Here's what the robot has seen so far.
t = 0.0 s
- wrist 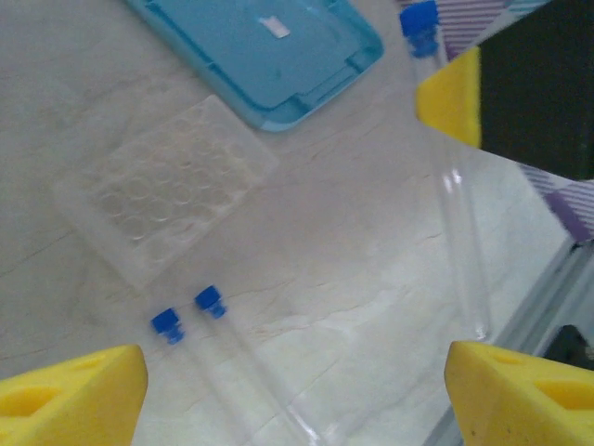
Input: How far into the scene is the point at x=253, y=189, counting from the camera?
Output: Roughly 302 millimeters.
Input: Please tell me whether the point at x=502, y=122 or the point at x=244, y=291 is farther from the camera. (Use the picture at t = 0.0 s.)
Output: The point at x=244, y=291.
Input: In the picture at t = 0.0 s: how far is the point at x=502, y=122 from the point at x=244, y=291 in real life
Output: Roughly 197 millimeters.
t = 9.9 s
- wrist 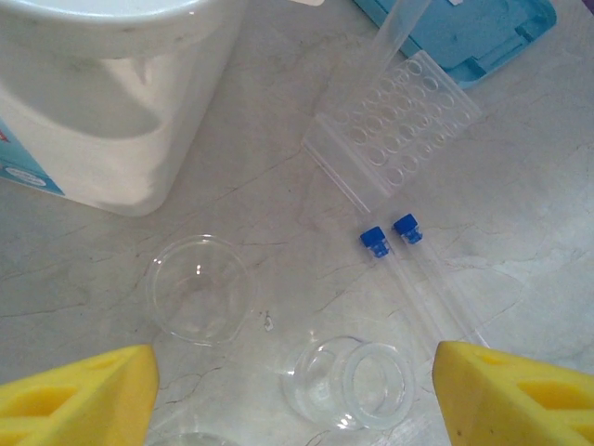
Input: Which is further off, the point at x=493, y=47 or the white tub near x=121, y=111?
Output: The point at x=493, y=47.
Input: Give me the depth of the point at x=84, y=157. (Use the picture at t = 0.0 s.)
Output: Roughly 253 millimeters.
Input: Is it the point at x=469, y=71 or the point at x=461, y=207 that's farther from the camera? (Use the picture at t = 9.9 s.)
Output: The point at x=469, y=71.
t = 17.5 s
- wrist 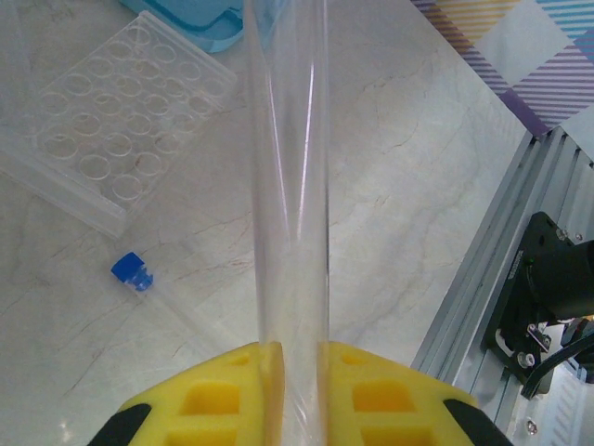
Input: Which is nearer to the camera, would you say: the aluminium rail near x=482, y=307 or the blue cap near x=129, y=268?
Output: The blue cap.
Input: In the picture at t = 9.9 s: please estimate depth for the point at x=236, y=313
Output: Roughly 221 millimeters.
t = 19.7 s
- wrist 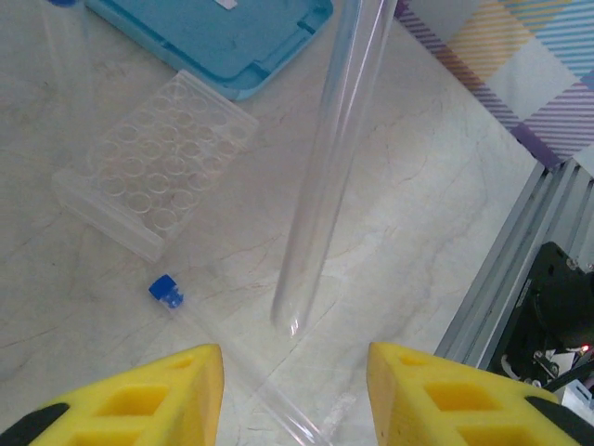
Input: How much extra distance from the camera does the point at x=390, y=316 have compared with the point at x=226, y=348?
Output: Roughly 62 millimeters.
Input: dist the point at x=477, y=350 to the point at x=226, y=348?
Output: Roughly 228 millimeters.
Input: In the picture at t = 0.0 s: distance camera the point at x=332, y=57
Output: Roughly 406 millimeters.
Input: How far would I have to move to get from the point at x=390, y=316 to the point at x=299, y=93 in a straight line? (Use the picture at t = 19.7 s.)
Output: Roughly 238 millimeters.
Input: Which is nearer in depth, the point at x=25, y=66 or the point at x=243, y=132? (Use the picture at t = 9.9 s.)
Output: The point at x=25, y=66.
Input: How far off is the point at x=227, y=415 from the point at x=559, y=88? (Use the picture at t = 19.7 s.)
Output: Roughly 612 millimeters.
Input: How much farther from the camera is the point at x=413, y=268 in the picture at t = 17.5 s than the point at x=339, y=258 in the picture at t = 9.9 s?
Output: 52 millimeters.
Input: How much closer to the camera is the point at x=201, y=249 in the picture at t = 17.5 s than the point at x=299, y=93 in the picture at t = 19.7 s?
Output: 147 millimeters.
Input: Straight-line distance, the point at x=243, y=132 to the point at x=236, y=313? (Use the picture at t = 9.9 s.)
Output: Roughly 129 millimeters.
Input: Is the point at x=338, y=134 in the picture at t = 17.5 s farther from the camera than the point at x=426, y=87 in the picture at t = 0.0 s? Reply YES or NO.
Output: YES.
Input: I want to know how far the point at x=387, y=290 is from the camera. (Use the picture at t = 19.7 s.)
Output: Roughly 314 millimeters.
